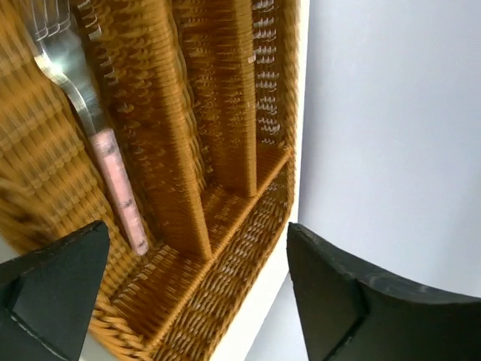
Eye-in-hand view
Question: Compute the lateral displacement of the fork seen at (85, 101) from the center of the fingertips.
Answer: Best guess: 6.5 centimetres to the left.

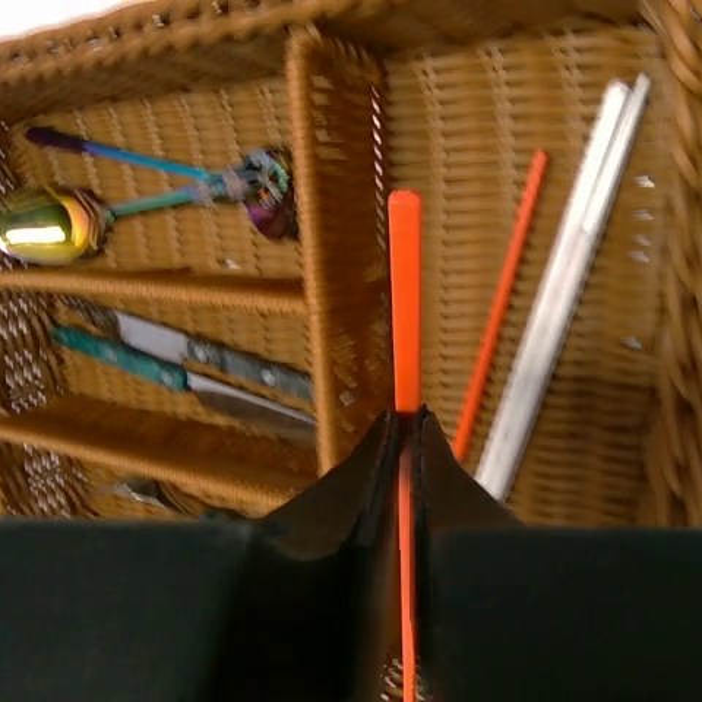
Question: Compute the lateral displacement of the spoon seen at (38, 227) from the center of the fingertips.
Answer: Best guess: 20.3 centimetres to the left.

